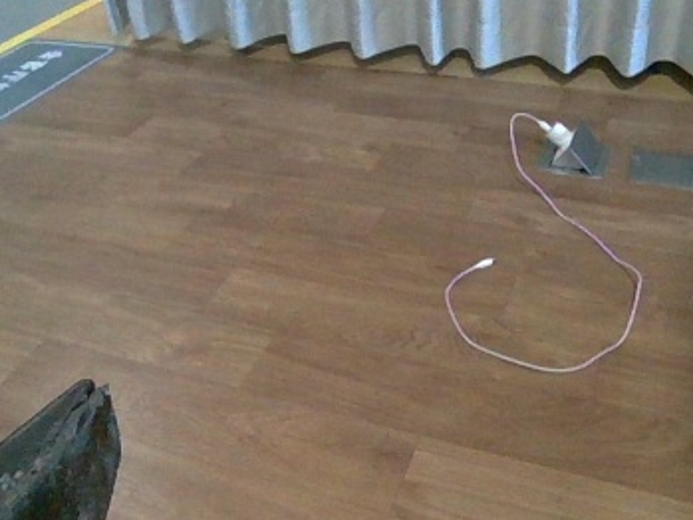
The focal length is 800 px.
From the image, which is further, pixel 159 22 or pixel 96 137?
pixel 159 22

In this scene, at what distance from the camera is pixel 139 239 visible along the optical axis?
131.1 centimetres

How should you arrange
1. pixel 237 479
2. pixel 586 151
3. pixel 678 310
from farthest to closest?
pixel 586 151, pixel 678 310, pixel 237 479

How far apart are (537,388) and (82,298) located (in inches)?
26.36

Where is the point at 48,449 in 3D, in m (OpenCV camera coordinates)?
(-0.031, 0.020, 0.083)

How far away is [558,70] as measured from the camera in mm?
1790

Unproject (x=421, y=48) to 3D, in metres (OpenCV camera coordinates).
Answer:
(0.174, -0.486, 1.815)

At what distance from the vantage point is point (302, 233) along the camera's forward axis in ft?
4.25

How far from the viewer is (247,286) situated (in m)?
1.18

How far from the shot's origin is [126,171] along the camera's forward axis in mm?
1523

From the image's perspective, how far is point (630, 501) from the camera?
0.82 metres

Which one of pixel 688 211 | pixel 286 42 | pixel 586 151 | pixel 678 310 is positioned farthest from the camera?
pixel 286 42

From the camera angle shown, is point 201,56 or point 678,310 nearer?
point 678,310

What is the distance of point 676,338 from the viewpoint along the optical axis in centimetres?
102.6

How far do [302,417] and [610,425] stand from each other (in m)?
0.36

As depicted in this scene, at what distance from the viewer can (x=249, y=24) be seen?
76.26 inches

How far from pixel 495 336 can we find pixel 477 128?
2.128ft

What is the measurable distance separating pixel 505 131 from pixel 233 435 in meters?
0.89

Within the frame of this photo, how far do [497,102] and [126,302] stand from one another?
914 mm

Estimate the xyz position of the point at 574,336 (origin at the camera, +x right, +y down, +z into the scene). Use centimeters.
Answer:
(30.1, 10.0, 104.3)

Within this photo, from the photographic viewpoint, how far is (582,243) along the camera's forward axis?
122.4cm

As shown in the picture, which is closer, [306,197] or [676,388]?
[676,388]

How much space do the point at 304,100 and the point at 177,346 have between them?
2.743ft
